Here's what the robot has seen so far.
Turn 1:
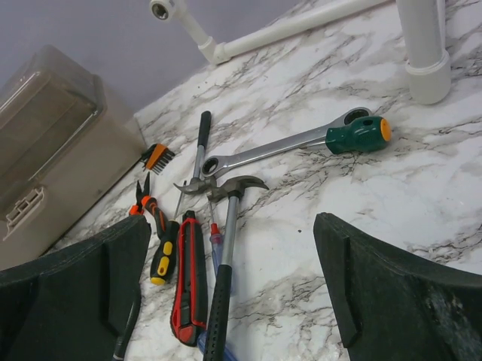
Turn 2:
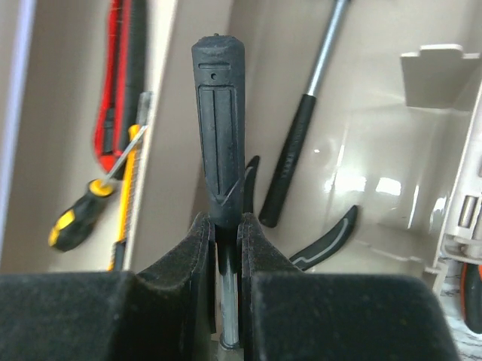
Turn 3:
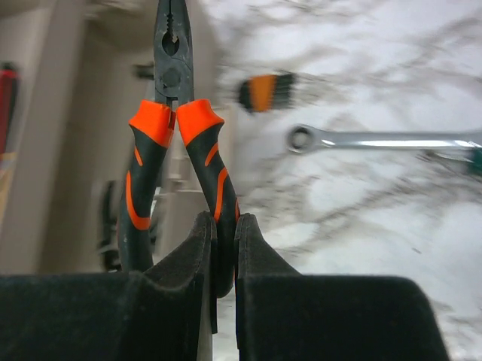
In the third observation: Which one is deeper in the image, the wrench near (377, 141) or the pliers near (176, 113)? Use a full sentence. As for the pliers near (176, 113) and the wrench near (377, 141), the farther away is the wrench.
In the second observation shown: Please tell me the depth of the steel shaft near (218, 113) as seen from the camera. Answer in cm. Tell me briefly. The depth of the steel shaft near (218, 113) is 10.2 centimetres.
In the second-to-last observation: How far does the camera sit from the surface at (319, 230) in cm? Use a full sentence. The surface at (319, 230) lies at roughly 26.7 centimetres from the camera.
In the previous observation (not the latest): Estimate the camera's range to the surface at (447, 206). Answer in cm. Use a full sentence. Along the camera's viewing axis, the surface at (447, 206) is 12.8 centimetres out.
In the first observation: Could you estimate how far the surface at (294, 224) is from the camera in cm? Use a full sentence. From the lens, the surface at (294, 224) is about 30.5 centimetres away.
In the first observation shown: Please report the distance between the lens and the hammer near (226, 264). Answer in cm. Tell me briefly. The depth of the hammer near (226, 264) is 29.9 centimetres.
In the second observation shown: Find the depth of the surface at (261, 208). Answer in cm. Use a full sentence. The surface at (261, 208) has a depth from the camera of 29.1 centimetres.
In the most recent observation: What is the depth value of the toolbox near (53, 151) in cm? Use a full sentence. The camera sees the toolbox near (53, 151) at a depth of 31.2 centimetres.
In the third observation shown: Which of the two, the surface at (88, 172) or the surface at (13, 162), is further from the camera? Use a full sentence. Seen from the camera, of the surface at (88, 172) and the surface at (13, 162) the further one is the surface at (88, 172).
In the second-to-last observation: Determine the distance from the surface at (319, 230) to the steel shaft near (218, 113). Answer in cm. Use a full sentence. The estimated distance from the steel shaft near (218, 113) to the surface at (319, 230) is 19.5 centimetres.
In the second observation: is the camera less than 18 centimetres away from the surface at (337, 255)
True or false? false
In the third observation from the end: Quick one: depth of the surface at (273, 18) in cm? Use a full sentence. The surface at (273, 18) has a depth from the camera of 56.7 centimetres.
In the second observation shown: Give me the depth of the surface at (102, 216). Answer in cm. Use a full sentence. Looking through the camera, the surface at (102, 216) is about 23.6 centimetres away.
